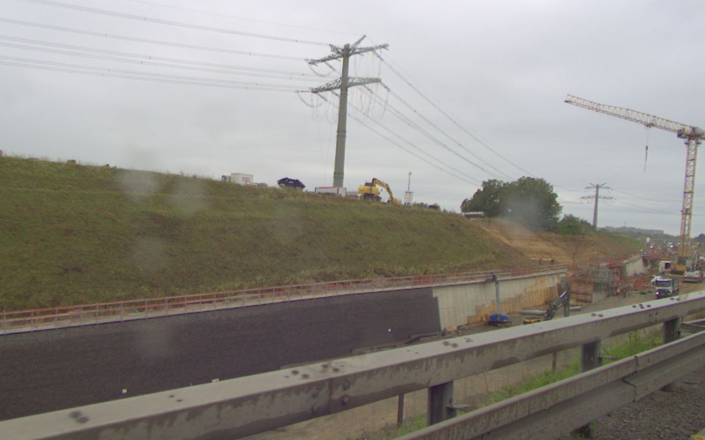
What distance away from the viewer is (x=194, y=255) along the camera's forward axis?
53.1m

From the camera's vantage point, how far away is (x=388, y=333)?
62542 mm

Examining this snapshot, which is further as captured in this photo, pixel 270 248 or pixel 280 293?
pixel 270 248

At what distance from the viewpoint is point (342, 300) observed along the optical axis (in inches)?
2281

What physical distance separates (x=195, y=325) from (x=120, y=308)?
667 centimetres

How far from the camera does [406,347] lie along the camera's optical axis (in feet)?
200

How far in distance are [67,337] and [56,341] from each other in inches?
33.5

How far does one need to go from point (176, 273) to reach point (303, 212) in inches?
1011

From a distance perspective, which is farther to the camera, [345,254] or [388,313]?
[345,254]

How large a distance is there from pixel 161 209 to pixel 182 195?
5.27m

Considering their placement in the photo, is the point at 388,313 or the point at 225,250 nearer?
the point at 225,250

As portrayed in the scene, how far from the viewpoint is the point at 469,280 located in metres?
76.7

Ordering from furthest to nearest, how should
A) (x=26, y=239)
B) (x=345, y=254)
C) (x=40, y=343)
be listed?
(x=345, y=254)
(x=26, y=239)
(x=40, y=343)

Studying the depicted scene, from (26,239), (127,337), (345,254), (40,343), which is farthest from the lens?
(345,254)

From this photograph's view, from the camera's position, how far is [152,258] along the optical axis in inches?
1947

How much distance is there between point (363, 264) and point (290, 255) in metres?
10.3

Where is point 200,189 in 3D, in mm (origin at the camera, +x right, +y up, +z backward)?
(-18809, 3670, -68632)

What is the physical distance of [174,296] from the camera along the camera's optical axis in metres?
43.3

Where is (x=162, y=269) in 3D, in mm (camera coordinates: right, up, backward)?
(-16839, -4248, -48842)

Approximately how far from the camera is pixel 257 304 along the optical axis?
49.7 m

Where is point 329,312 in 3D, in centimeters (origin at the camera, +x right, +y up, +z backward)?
(-236, -883, -5619)

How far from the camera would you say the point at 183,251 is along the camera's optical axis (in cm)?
5272

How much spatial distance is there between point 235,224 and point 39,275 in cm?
2378
